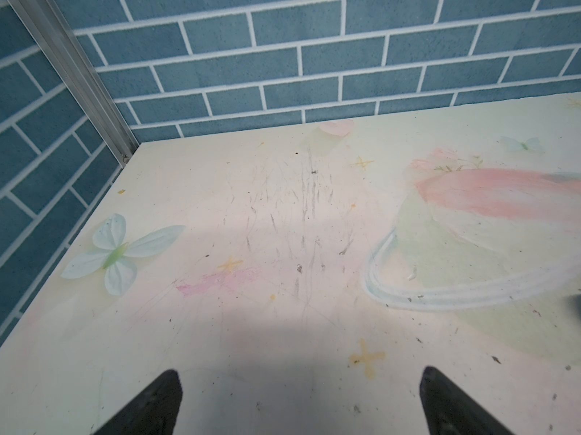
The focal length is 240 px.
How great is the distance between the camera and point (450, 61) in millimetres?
381

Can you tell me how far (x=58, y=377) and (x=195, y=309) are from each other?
0.346ft

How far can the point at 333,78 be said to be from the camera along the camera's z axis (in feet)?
1.30

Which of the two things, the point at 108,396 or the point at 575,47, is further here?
the point at 575,47

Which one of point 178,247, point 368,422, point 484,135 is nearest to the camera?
point 368,422

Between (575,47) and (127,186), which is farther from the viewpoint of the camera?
(575,47)

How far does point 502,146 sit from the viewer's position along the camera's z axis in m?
0.30

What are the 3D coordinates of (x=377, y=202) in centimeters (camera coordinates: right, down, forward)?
(9.4, -1.4, 26.3)

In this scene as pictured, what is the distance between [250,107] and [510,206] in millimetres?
379

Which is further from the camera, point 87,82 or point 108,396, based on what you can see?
point 87,82

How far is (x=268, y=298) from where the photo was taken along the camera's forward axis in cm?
20.2

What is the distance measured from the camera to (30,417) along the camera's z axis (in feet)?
0.54

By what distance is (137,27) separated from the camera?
0.36 m

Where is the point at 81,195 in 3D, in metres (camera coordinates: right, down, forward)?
(-0.304, -0.029, 0.368)

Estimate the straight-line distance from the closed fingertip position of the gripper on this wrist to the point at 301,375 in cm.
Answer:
8.1

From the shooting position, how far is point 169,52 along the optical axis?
37.6 cm

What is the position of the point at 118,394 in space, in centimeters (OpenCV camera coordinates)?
(-12.0, 11.6, 16.6)

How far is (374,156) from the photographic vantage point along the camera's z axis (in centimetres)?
32.0

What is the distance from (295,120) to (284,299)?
0.33 metres

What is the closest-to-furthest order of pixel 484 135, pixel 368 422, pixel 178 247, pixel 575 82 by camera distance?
pixel 368 422 < pixel 178 247 < pixel 484 135 < pixel 575 82

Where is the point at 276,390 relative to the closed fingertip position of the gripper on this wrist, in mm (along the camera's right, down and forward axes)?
(-11, 50, 65)

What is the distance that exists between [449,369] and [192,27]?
1.503 feet

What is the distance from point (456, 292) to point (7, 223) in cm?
44.8

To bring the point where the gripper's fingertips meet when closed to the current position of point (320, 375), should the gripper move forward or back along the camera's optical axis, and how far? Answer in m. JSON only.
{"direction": "forward", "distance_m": 0.068}

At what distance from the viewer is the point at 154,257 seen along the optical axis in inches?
9.81

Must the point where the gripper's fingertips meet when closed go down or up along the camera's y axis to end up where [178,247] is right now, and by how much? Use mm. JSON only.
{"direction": "up", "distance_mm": 28}

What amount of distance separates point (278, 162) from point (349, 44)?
7.67 inches
